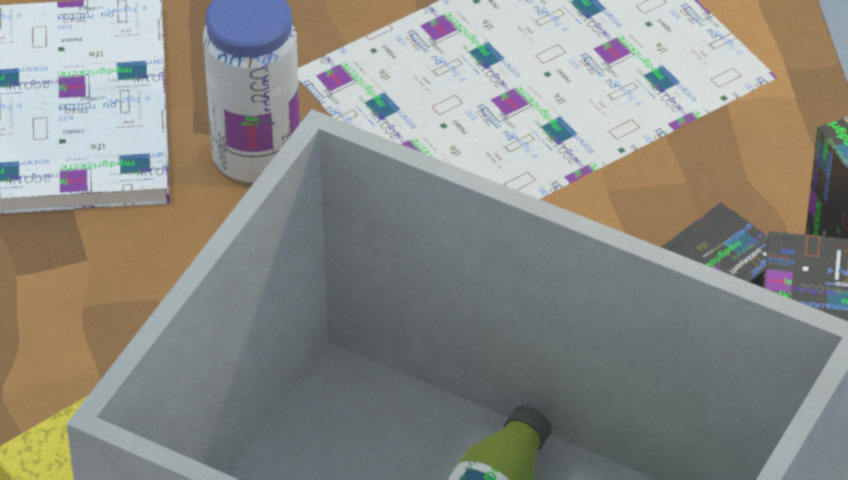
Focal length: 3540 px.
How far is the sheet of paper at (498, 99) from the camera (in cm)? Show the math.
Physical size ≈ 31.0 cm
Edges: (317, 99), (734, 99)
Apparent size = 734 - 317 = 417 px
Depth = focal length · physical size / apparent size = 3540 · 31.0 / 417 = 263.2 cm
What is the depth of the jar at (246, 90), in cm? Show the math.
Physical size ≈ 6.6 cm
Edges: (207, 92), (298, 88)
Apparent size = √((298 - 207)² + (92 - 88)²) = 91 px
Depth = focal length · physical size / apparent size = 3540 · 6.6 / 91 = 256.7 cm
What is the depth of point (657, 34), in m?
2.677
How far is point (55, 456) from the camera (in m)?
2.361
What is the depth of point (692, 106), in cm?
262.7
